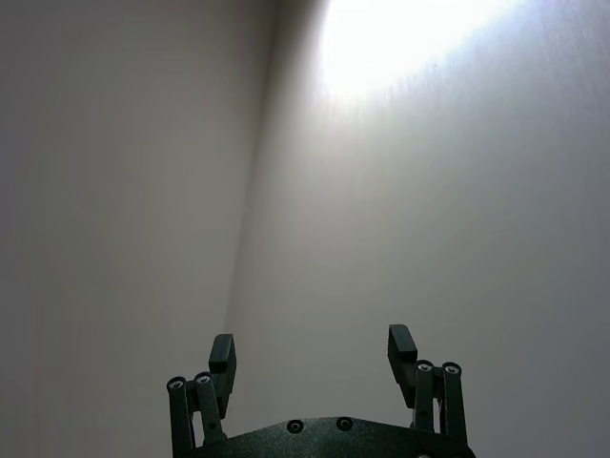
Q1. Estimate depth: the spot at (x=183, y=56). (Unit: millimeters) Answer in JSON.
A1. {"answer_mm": 1036}

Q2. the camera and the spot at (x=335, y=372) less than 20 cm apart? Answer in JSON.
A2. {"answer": false}

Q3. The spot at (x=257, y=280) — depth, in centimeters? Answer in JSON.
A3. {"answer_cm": 85.1}

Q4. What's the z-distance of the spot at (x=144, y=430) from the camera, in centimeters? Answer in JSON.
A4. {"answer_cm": 78.2}

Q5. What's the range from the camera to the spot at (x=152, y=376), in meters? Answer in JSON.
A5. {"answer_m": 0.816}

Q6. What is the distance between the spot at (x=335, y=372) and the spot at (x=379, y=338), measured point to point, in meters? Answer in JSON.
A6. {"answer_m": 0.101}

